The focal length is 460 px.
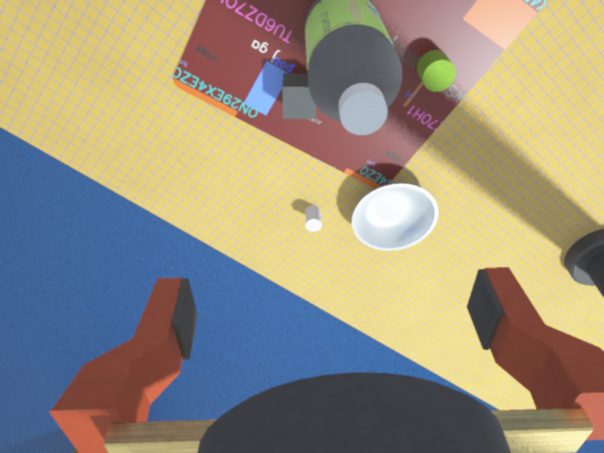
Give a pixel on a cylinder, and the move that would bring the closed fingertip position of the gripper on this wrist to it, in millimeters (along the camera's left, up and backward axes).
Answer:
[436, 71], offset (-114, 165, -272)

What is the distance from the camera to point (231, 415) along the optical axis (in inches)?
3.71

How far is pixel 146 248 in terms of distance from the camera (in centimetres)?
169.7

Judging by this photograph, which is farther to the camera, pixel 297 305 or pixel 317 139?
pixel 297 305

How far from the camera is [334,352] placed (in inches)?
84.04

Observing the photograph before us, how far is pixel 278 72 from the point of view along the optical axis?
0.451m

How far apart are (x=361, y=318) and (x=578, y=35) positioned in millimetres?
448

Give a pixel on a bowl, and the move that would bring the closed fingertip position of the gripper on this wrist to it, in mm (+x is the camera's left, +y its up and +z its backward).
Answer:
(394, 216), offset (-104, 34, -411)

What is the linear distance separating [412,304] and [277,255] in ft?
0.724

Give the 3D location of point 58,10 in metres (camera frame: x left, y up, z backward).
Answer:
(0.218, 0.193, -0.413)

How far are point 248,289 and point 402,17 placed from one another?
152.5 centimetres

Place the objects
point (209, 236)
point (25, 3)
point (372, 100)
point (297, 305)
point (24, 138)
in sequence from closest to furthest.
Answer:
point (372, 100)
point (25, 3)
point (24, 138)
point (209, 236)
point (297, 305)

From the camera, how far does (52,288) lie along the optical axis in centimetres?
182.6

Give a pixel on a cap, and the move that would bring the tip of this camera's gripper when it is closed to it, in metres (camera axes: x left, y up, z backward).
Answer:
[313,218], offset (-0.003, 0.031, -0.385)

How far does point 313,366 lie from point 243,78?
6.351ft

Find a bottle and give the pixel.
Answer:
(351, 63)

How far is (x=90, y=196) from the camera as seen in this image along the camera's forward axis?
154.2 cm

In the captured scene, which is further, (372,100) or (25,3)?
(25,3)

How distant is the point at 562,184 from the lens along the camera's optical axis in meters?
0.544

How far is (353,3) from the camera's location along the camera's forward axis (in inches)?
14.38

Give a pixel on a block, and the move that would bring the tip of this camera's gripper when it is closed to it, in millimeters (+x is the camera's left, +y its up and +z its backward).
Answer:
(297, 97), offset (14, 143, -280)

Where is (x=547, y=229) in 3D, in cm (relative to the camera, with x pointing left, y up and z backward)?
(-31.4, -0.4, -59.0)
